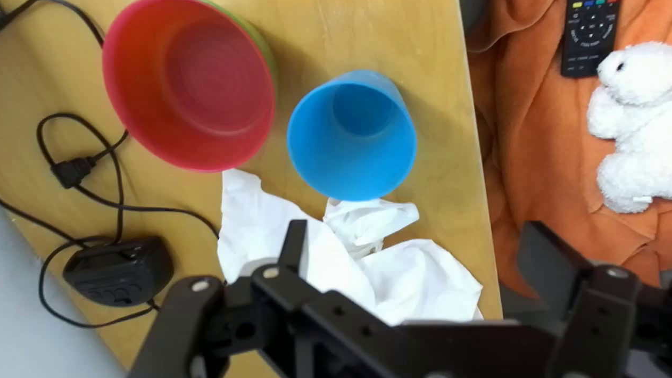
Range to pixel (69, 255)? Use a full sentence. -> The distance between the lens and pixel (69, 255) is 0.437 metres.
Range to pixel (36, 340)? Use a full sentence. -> The distance between the lens and pixel (36, 340) is 0.444 metres.
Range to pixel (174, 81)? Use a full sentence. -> The distance between the lens and pixel (174, 81) is 0.311 metres.
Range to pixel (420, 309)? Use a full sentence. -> The distance between the lens and pixel (420, 309) is 0.370 metres.
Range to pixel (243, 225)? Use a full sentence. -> The distance between the lens and pixel (243, 225) is 0.371 metres.
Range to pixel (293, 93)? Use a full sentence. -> The distance between the lens and pixel (293, 93) is 0.310 metres.
